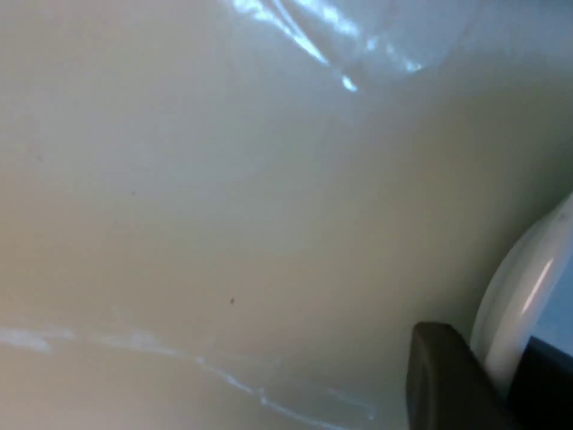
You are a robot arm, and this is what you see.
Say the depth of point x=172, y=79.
3.5in

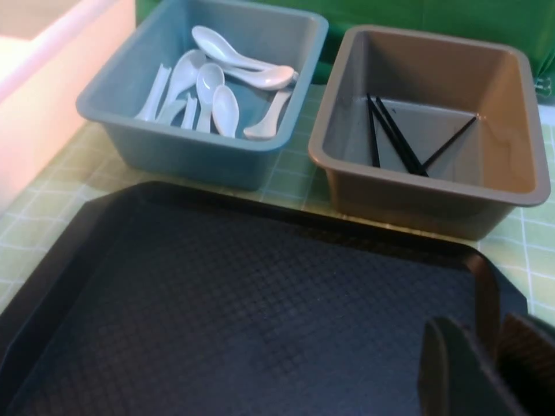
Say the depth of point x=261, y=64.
28.9in

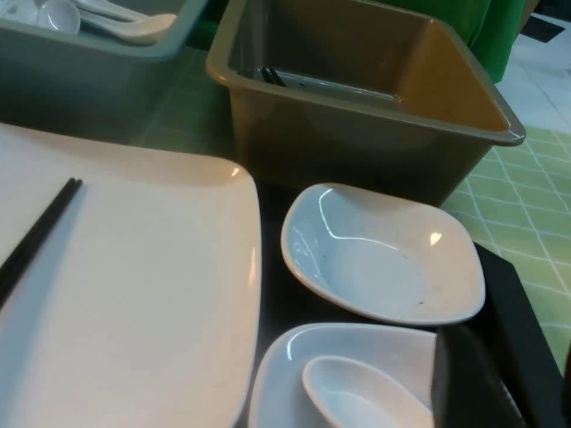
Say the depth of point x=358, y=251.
14.0in

